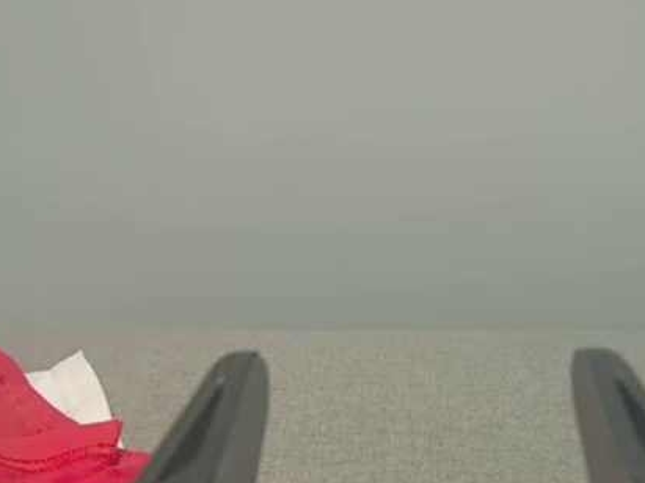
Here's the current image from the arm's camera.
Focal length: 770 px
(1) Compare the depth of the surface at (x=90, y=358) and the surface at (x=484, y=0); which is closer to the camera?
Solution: surface at (x=90, y=358)
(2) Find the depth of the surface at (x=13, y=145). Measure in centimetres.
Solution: 69.3
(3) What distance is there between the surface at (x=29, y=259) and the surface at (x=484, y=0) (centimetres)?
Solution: 45.6
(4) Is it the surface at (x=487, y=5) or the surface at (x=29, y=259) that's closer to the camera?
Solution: surface at (x=487, y=5)
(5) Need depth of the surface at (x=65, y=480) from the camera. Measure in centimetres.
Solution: 27.7
